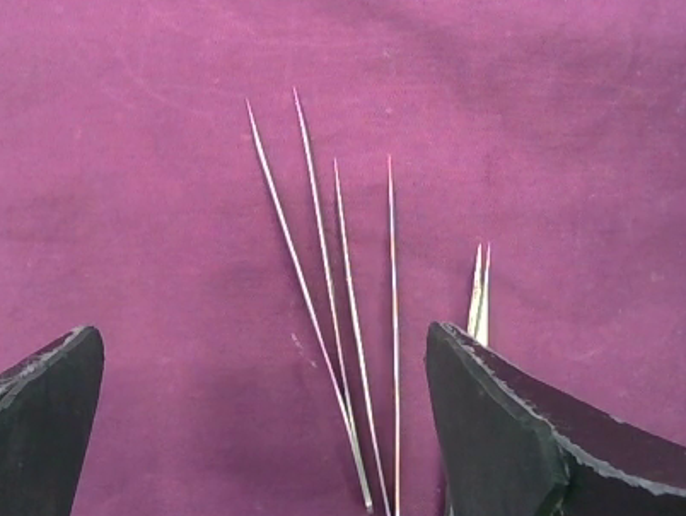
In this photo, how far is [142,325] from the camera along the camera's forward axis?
20.5cm

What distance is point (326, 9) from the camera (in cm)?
21.5

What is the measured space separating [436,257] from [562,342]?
0.05 meters

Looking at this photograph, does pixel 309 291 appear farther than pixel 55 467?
Yes

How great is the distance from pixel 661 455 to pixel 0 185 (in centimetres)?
20.0

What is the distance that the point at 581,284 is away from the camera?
0.693 feet

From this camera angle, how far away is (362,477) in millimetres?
200

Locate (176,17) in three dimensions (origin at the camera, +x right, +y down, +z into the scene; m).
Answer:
(-0.055, -0.080, 0.214)

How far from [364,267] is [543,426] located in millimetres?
121

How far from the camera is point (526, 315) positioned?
21.0cm

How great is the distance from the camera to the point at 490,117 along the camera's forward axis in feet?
0.70

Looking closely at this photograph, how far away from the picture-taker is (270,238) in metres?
0.21

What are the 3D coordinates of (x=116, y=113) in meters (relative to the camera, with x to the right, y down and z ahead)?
(-0.074, -0.047, 0.211)

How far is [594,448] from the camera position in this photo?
8.3cm

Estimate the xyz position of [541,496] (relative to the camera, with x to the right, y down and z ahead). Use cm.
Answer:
(2.5, 3.0, 8.6)

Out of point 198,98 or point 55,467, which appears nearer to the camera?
point 55,467

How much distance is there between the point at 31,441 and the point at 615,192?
18.1 centimetres

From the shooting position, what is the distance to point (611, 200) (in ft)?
0.70

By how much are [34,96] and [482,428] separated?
0.585ft

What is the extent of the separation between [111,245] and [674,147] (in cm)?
18.2
